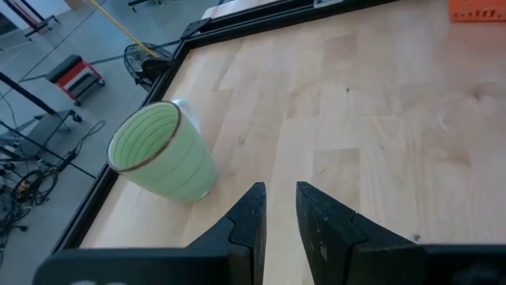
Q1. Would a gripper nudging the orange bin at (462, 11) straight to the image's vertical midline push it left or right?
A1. Left.

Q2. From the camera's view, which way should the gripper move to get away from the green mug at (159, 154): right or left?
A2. Right.

